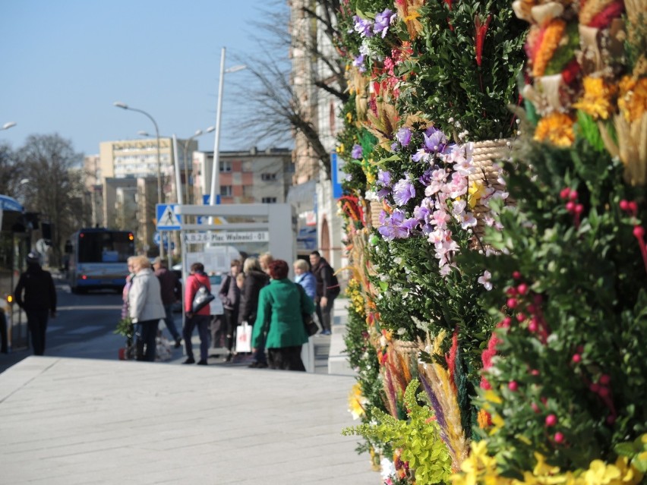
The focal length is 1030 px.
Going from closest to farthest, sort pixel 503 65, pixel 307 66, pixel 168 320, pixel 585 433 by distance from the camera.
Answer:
pixel 585 433, pixel 503 65, pixel 168 320, pixel 307 66

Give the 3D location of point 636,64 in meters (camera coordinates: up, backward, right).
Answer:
(0.40, -2.31, 0.71)

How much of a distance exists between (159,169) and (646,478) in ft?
191

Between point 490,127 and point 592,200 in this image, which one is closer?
point 592,200

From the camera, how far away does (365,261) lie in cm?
657

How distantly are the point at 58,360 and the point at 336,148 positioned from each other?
15.7 ft

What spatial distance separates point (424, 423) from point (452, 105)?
142 centimetres

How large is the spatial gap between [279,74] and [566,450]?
2735cm

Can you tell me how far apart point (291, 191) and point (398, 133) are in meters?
42.2

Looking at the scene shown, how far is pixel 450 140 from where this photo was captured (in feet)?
14.9

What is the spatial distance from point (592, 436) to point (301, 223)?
176 ft

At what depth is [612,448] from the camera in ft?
7.48

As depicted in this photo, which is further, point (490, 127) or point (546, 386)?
point (490, 127)

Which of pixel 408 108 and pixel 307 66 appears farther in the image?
pixel 307 66

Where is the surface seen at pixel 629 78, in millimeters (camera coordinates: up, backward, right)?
(370, -2314, 691)

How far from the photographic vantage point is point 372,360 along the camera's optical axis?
24.1 feet

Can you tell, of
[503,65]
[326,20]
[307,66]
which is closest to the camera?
[503,65]

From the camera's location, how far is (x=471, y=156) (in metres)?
4.27

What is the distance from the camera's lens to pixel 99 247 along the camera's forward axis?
53406 millimetres

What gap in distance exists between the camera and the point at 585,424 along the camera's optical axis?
7.30 feet

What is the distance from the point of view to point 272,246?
17266mm

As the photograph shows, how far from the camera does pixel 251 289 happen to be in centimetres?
1480

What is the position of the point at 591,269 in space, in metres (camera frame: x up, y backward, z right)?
(-0.06, -2.21, 0.58)
